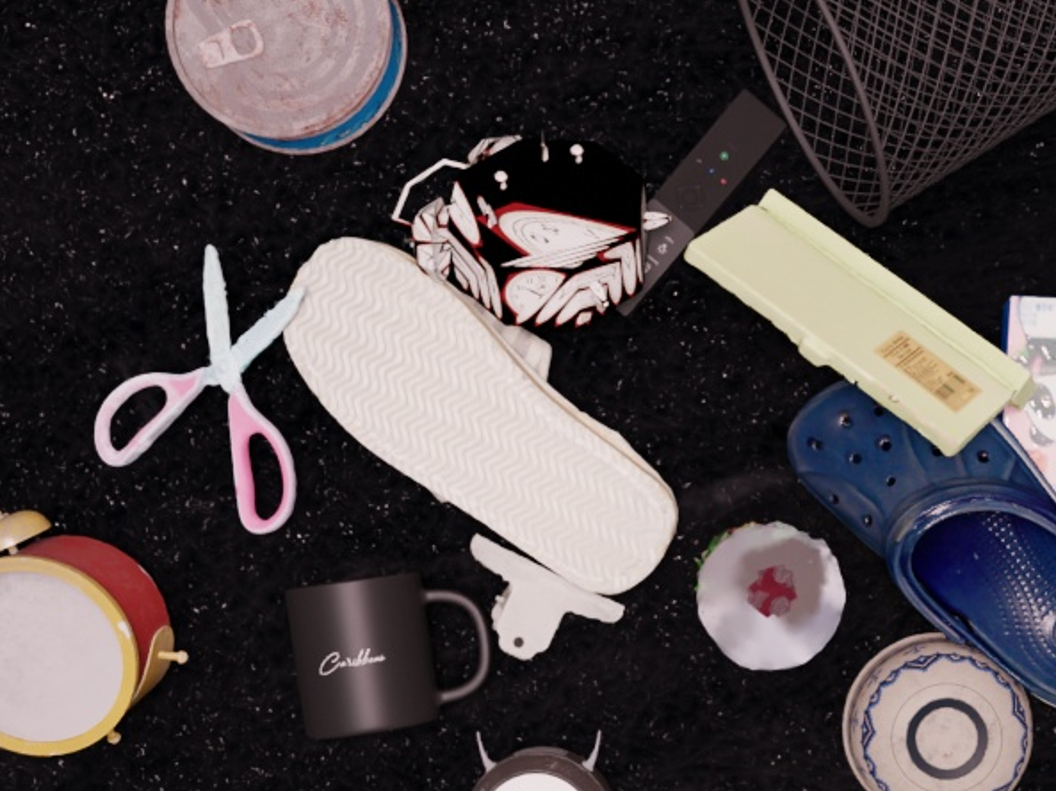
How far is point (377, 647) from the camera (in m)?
0.918
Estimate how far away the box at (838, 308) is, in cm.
90.9
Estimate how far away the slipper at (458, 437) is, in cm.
96.3
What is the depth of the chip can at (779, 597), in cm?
88.0
